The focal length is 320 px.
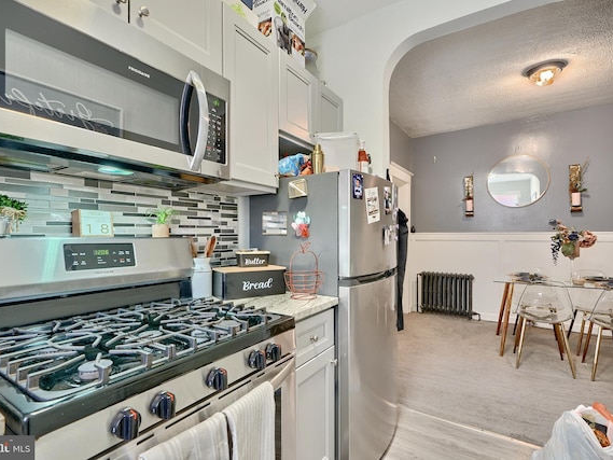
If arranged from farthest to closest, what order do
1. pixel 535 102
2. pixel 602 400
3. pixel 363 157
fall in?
1. pixel 535 102
2. pixel 602 400
3. pixel 363 157

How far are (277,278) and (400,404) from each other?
4.82 ft

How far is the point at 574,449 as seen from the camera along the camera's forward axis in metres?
1.38

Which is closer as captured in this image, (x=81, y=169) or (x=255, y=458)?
(x=255, y=458)

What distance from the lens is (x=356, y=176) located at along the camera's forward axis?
4.90 ft

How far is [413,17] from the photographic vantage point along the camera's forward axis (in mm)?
2017

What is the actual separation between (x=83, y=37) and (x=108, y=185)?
0.54 m

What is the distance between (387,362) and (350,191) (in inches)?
39.0

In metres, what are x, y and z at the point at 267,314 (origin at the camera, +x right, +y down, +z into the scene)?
(-0.14, 0.30, 1.12)

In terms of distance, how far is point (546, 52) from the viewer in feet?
9.19

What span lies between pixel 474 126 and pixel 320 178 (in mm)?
4027

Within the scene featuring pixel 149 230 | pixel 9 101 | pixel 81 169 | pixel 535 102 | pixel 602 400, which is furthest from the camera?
pixel 535 102

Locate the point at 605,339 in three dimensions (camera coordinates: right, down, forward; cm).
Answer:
(339, 125, 362)

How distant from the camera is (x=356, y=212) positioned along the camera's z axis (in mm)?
1488

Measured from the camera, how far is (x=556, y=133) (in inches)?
162

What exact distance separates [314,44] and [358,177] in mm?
1532

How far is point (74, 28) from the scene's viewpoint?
0.86 meters

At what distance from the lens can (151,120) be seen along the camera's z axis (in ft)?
3.45

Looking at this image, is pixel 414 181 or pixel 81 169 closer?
pixel 81 169

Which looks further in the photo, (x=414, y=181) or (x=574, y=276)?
(x=414, y=181)

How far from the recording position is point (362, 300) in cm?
151

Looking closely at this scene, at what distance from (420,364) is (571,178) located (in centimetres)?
315

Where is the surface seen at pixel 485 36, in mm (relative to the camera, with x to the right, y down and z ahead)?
(1442, -1564, 2570)
